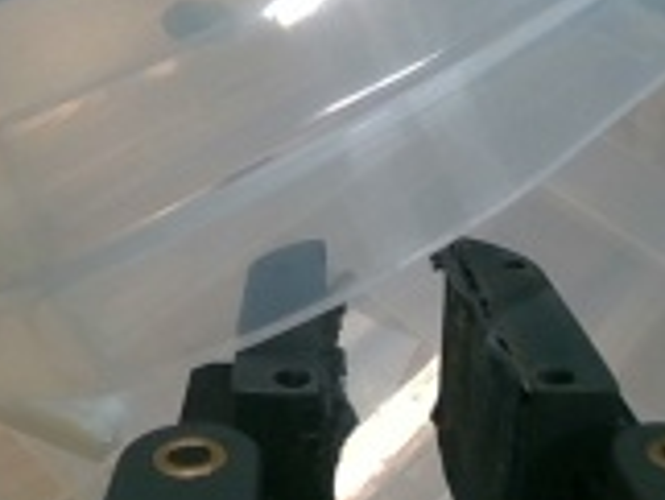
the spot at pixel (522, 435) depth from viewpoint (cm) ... 8.0
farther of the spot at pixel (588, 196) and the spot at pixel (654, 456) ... spot at pixel (588, 196)
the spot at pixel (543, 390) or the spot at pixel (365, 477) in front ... spot at pixel (543, 390)
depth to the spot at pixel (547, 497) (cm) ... 8.2
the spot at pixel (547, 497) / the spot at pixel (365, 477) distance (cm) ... 25.9
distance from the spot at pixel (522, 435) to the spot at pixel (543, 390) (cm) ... 0.5
